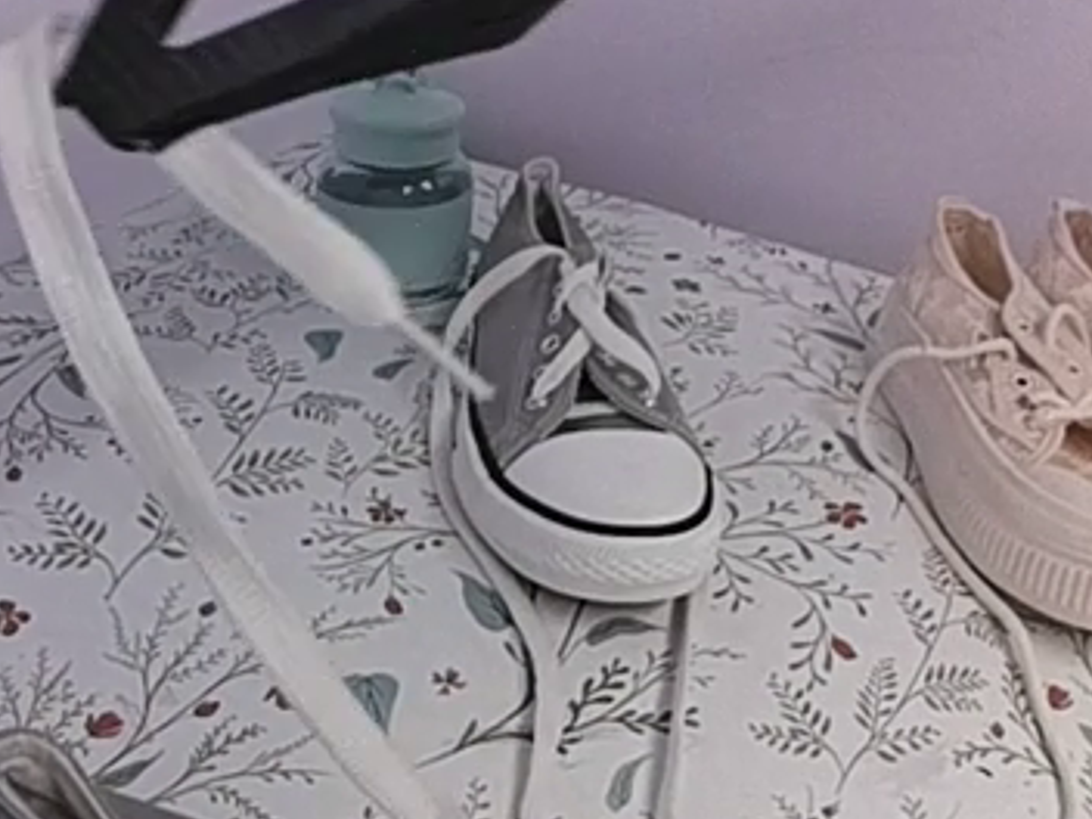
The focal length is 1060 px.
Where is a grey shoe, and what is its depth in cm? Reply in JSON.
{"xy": [578, 469], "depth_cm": 34.6}
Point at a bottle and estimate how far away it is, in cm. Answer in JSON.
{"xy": [392, 187], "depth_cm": 50.8}
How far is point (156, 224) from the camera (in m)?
0.61
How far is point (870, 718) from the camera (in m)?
0.30
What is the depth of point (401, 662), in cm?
32.2
